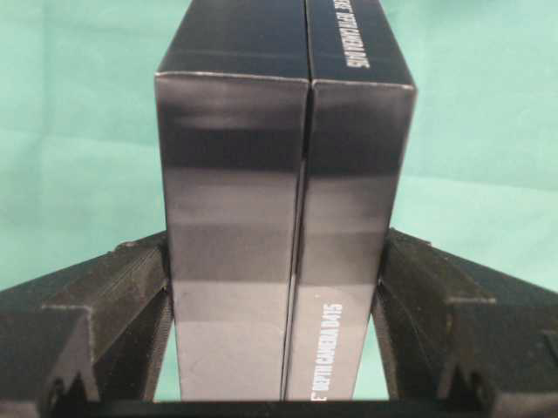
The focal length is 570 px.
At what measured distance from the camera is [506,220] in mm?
420

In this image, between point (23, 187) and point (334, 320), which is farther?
point (23, 187)

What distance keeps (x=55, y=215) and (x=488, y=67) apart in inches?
13.65

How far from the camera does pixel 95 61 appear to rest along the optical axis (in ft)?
1.355

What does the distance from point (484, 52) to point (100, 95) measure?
276 mm

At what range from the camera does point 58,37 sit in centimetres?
41.0

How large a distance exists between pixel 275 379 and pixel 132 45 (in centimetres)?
31.7

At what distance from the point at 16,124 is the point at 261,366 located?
36.0 cm

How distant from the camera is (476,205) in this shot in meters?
0.419

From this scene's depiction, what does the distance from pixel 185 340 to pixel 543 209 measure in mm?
344

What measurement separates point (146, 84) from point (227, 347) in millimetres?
305

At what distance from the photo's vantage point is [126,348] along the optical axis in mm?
125

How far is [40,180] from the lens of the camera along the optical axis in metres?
0.449

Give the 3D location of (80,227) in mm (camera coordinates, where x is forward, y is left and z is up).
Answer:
(457, 158, -9)

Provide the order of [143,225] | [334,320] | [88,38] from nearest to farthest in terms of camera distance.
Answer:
[334,320] → [88,38] → [143,225]

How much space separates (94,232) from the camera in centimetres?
45.7

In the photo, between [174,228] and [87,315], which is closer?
[87,315]

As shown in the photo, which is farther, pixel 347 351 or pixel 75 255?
pixel 75 255

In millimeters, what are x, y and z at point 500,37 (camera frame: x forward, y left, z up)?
(385, -153, 122)

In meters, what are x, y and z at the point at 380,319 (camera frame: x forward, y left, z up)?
(0.142, -0.026, -0.026)

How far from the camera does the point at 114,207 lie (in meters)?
0.449

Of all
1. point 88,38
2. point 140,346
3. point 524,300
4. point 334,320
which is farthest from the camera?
point 88,38

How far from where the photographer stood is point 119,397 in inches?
4.59
